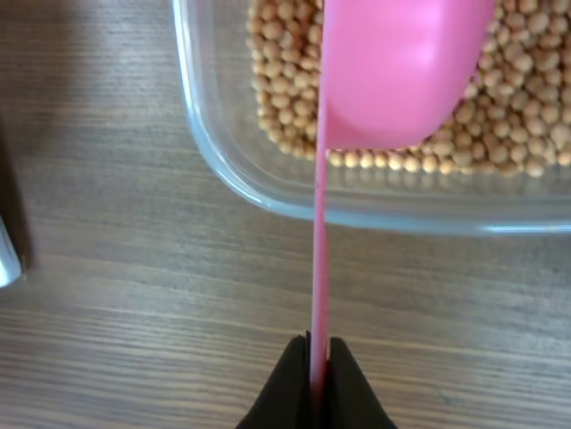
* **sensor-to-spot at (447, 284) distance (inches):** 8.0
* **Euclidean the pink scoop at (400, 66)–the spot at (509, 304) (inches):** 6.2
* **the spot at (466, 188) to the spot at (503, 60) dist (inches):** 2.0
* **more distant of the pink scoop at (400, 66) / the spot at (466, 188):** spot at (466, 188)
